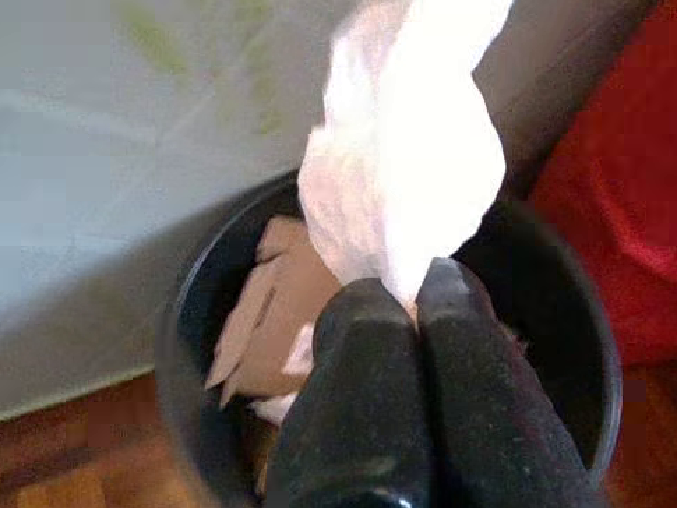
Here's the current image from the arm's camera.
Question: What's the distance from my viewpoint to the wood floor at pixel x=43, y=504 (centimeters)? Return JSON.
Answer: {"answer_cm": 58}

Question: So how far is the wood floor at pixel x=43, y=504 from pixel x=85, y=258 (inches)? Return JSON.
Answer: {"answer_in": 13}

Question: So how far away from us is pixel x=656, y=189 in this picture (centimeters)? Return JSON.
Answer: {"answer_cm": 39}

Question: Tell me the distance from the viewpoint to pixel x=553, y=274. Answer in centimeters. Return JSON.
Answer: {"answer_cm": 40}

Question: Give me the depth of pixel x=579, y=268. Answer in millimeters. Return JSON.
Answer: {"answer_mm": 390}

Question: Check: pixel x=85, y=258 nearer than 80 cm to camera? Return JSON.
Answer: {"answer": true}

